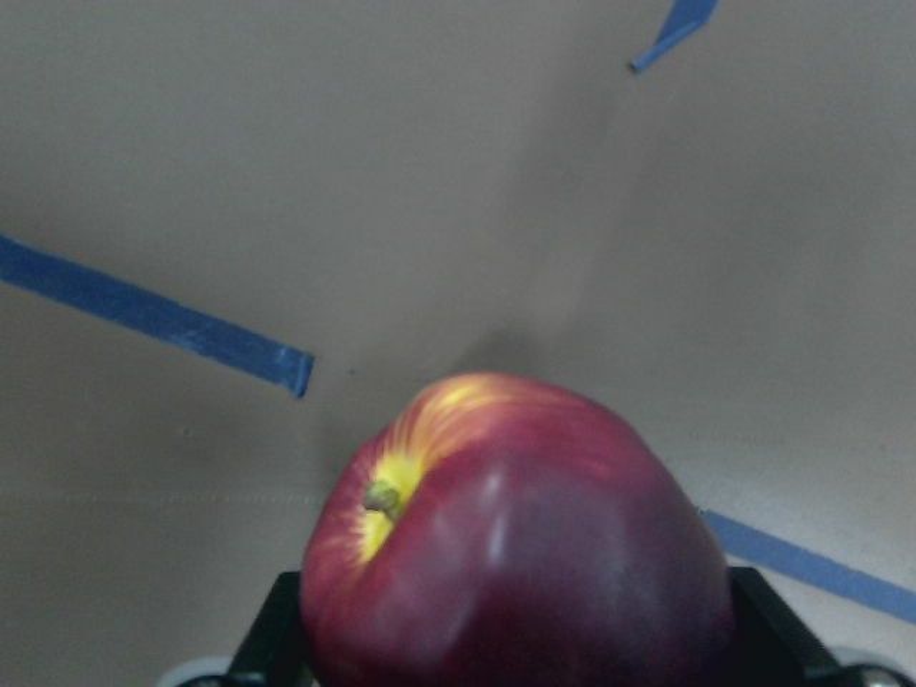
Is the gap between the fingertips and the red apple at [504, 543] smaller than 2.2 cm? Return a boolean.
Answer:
false
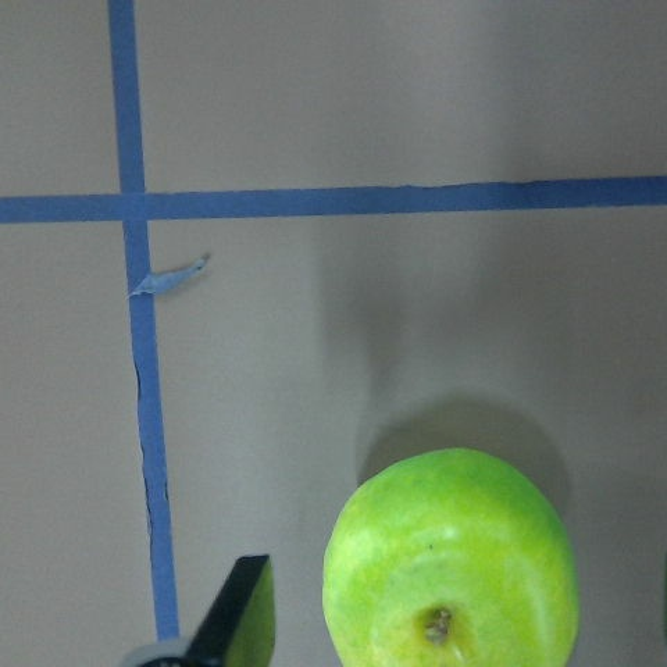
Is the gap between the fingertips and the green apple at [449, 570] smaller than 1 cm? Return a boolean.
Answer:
false
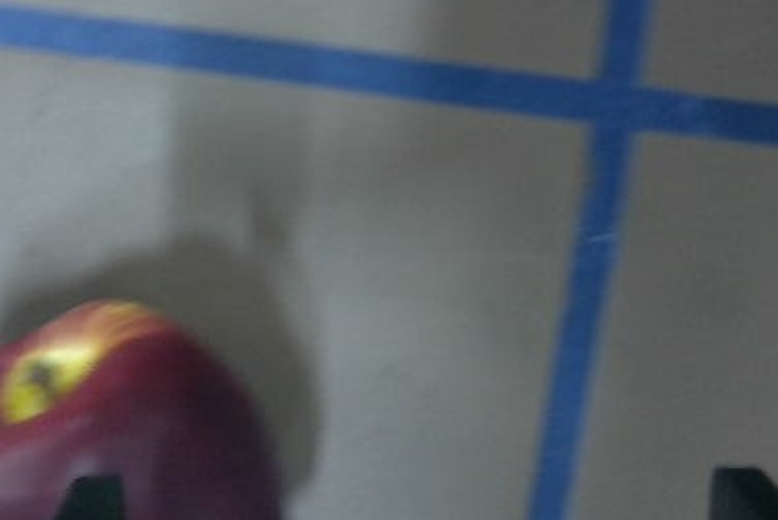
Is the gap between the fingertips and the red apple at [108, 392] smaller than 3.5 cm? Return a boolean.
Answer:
false
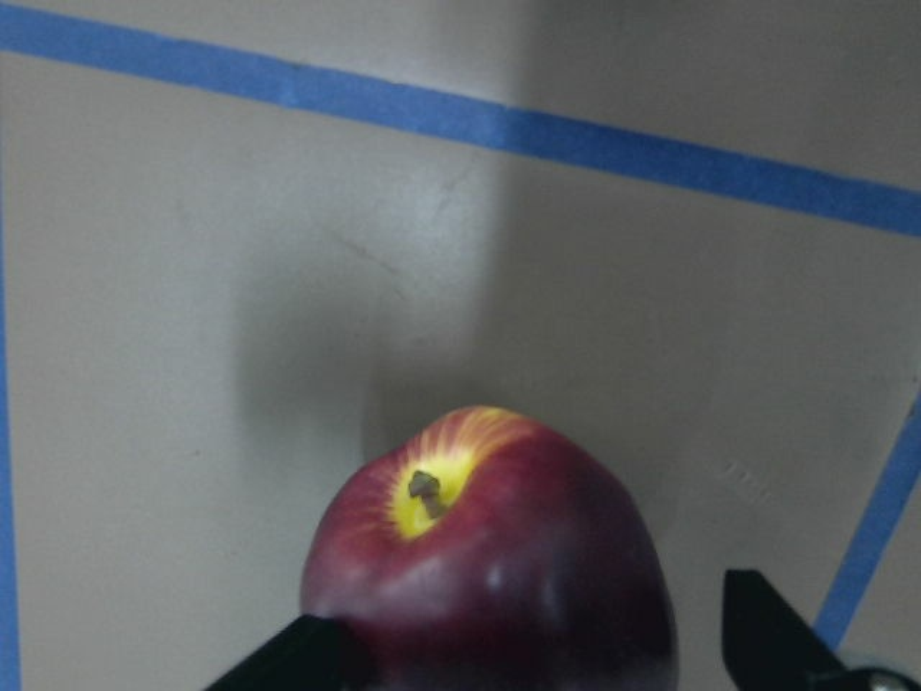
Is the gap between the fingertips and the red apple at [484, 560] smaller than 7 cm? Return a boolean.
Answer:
true
